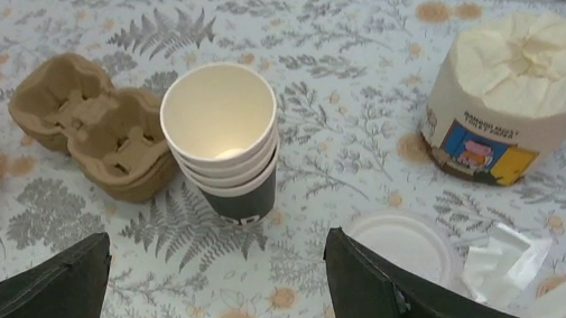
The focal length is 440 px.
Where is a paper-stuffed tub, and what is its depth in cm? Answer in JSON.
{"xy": [503, 104], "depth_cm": 33.2}
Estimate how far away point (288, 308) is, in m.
0.401
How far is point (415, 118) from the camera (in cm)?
47.1
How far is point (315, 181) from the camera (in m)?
0.457
